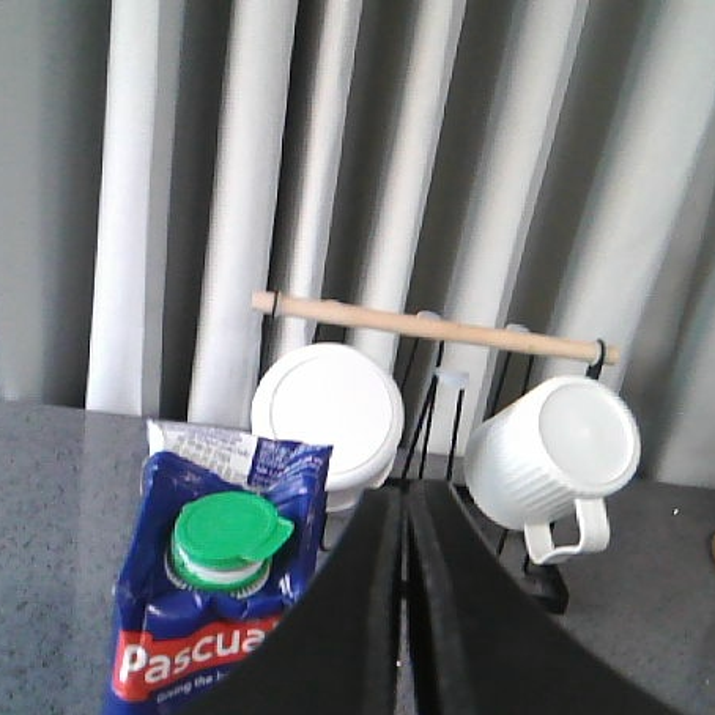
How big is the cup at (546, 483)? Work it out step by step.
Physical size ~ 11.4 cm
Endpoints: (493, 520), (635, 423)
Size in the image = sqrt((635 - 493)**2 + (520 - 423)**2) = 172 px
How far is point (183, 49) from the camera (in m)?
0.560
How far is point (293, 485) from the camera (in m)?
0.259
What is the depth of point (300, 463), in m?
0.268
